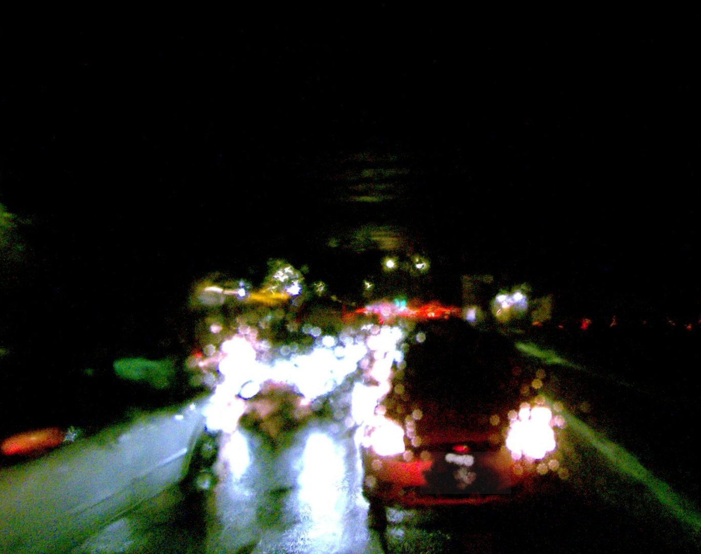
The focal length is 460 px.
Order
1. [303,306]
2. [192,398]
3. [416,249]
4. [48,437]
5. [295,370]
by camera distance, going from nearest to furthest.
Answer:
[48,437], [192,398], [295,370], [303,306], [416,249]

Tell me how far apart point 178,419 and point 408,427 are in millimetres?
2026

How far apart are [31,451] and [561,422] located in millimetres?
5974

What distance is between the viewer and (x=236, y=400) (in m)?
8.41

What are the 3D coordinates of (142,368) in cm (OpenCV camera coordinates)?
(-173, 80, 451)

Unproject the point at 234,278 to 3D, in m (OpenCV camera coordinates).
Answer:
(-5.99, 0.11, 27.77)

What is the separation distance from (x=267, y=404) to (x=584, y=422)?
5344mm

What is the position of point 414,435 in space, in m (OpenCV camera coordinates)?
(0.50, 1.23, 3.55)

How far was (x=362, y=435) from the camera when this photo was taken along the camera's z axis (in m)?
3.95

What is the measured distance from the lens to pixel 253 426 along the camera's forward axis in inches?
326

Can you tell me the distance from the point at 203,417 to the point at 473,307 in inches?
1798

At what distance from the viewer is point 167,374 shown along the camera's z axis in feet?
15.2

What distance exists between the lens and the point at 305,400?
852 cm

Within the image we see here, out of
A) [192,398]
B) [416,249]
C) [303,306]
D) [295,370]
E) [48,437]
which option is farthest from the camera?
[416,249]

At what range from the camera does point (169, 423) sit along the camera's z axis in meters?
4.25

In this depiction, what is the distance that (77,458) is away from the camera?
3.28 metres

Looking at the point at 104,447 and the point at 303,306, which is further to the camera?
the point at 303,306

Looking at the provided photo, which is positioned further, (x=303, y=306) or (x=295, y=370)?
(x=303, y=306)

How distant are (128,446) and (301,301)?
566 inches

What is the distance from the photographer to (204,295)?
2446cm

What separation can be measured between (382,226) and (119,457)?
14.2 meters

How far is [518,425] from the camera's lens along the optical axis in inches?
135
